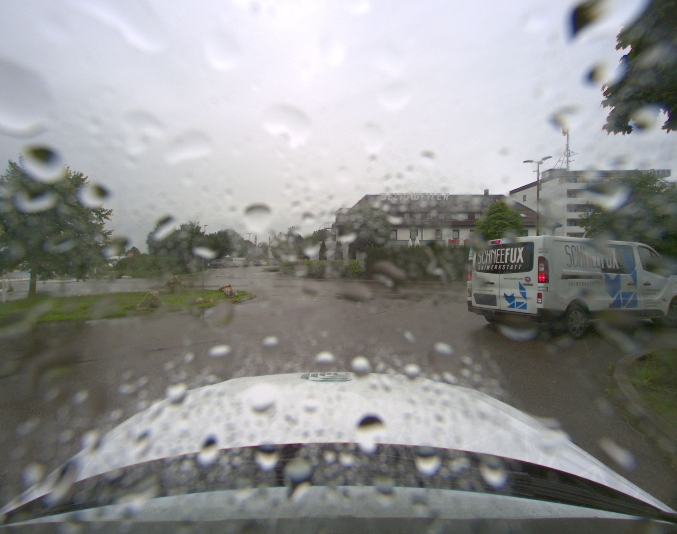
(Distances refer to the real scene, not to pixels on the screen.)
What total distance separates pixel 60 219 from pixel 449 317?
13481 millimetres

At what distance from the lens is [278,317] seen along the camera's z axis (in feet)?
26.6

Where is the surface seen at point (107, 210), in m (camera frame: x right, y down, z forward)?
(-10.04, -2.42, 12.70)

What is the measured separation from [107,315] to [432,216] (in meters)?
46.1

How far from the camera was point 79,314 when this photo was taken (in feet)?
27.3

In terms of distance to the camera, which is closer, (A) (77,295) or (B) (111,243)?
(B) (111,243)

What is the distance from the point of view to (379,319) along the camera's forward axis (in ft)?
26.2

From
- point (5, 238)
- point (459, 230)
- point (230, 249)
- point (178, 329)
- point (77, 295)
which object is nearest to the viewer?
point (178, 329)

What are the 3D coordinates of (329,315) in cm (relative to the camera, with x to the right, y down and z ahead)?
(-26, 131, 842)

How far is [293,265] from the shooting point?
34.1 metres

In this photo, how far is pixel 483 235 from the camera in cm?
2618

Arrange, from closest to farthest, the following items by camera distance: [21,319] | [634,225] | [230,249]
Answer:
[21,319] < [634,225] < [230,249]

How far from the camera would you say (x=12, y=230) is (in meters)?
9.62

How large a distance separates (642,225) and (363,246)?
2178 centimetres

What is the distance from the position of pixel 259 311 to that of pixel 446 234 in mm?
43576

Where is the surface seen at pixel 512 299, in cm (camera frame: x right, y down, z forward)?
(342, 62, 631)

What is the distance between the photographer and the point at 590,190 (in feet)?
210

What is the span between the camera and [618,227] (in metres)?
26.5

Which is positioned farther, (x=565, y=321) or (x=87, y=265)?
(x=87, y=265)

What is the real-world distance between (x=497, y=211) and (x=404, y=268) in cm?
926

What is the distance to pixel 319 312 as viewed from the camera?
906 cm

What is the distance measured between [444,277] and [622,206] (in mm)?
14995
